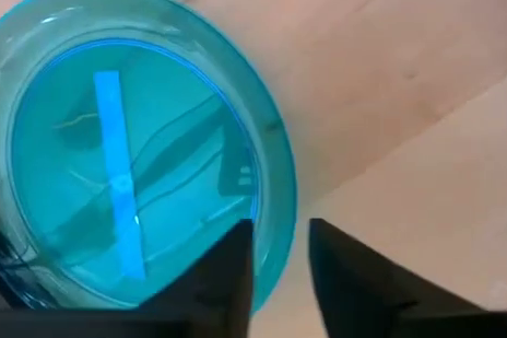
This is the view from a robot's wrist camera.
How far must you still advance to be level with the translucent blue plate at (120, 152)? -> 4.3 cm
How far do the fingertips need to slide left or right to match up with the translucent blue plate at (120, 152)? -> left 6.2 cm
